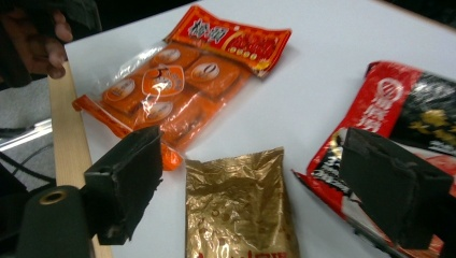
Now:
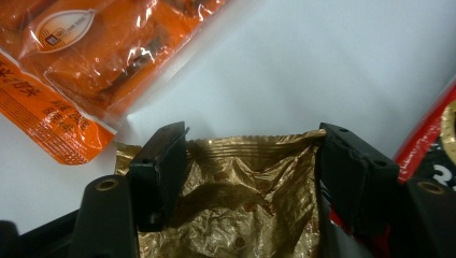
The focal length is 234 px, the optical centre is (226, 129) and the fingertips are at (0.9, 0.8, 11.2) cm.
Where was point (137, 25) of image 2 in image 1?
[191, 108]
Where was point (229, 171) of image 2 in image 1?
[241, 171]
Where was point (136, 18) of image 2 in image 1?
[190, 105]
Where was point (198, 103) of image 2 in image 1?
[222, 146]
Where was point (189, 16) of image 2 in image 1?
[217, 103]
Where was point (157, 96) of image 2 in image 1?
[201, 142]
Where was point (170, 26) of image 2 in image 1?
[207, 108]
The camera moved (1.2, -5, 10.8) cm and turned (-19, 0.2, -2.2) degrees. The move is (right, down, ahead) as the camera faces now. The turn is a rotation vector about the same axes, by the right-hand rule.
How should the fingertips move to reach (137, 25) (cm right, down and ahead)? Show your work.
Same point in image 1: (191, 108)
Lens distortion: small
Corrected for the turn = (191, 108) rotated by (19, -0.2, 2.2) degrees = (189, 23)
Shift in x = 189 - 137 = 52 px
Pixels from centre = 189 - 226 = -37 px
Depth = (focal length * move right - pixels from centre * move ahead) / shift = (234 * 1.2 - (-37) * 10.8) / 52 = (280.8 - (-399.6)) / 52 = 680.4 / 52 = 13.1 cm
Right of the camera = (x - centre x) * depth / focal length = (137 - 226) * 13.1 / 234 = -5.0 cm
Down from the camera = (y - centre y) * depth / focal length = (25 - 129) * 13.1 / 234 = -5.8 cm
From the fingertips = (right, down, depth) - fingertips = (-5.0, -5.8, 13.1) - (0.9, 0.8, 11.2) = (-5.9, -6.6, 1.9) cm
If I closed now, would that point be between the fingertips? no
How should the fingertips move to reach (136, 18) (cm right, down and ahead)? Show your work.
Same point in image 1: (190, 105)
Lens distortion: small
Corrected for the turn = (190, 105) rotated by (19, -0.2, 2.2) degrees = (188, 19)
Shift in x = 188 - 136 = 52 px
Pixels from centre = 188 - 226 = -38 px
Depth = (focal length * move right - pixels from centre * move ahead) / shift = (234 * 1.2 - (-38) * 10.8) / 52 = (280.8 - (-410.4)) / 52 = 691.2 / 52 = 13.3 cm
Right of the camera = (x - centre x) * depth / focal length = (136 - 226) * 13.3 / 234 = -5.1 cm
Down from the camera = (y - centre y) * depth / focal length = (18 - 129) * 13.3 / 234 = -6.3 cm
From the fingertips = (right, down, depth) - fingertips = (-5.1, -6.3, 13.3) - (0.9, 0.8, 11.2) = (-6.0, -7.1, 2.1) cm
If I closed now, would that point be between the fingertips? no
